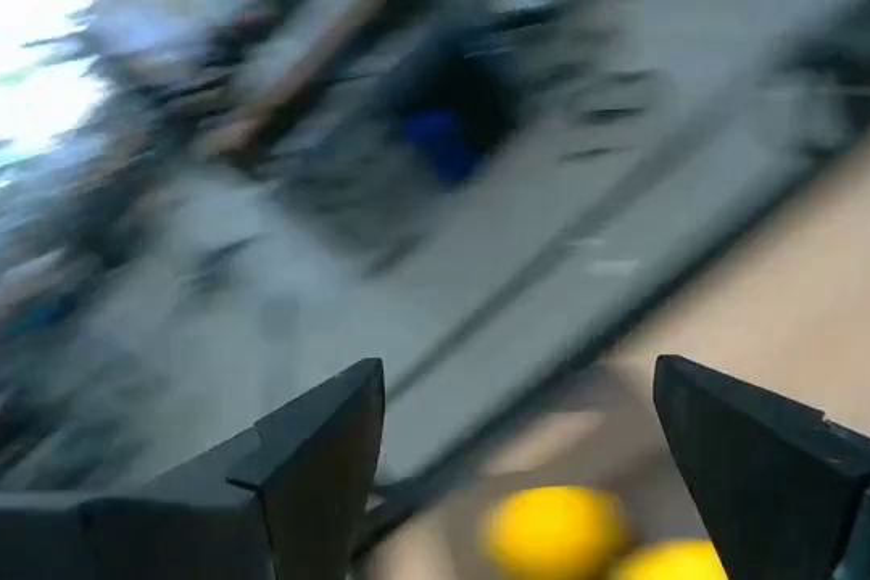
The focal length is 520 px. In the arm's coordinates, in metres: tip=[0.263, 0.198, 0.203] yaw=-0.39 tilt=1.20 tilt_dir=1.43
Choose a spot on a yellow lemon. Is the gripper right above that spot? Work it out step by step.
Yellow lemon: at (555, 526)
Where the gripper would land: below the picture
Offset right in the picture ≈ -0.073 m
Offset up in the picture ≈ 0.041 m
Picture right, in the arm's axes = (cos(yaw), sin(yaw)) = (cos(-0.39), sin(-0.39)) = (0.925, -0.380)
Picture up, in the arm's axes = (-sin(yaw), cos(yaw)) = (0.380, 0.925)
Move = offset right × picture right + offset up × picture up = -0.073 × (0.925, -0.380) + 0.041 × (0.380, 0.925) = (-0.052, 0.066) m
New position = tip + move = (0.263, 0.198) + (-0.052, 0.066) = (0.211, 0.264) m
Length of the move = √((-0.052)² + 0.066²) = 0.084 m
Lined up (within 0.02 m)? 0.084 ≥ 0.02, so no
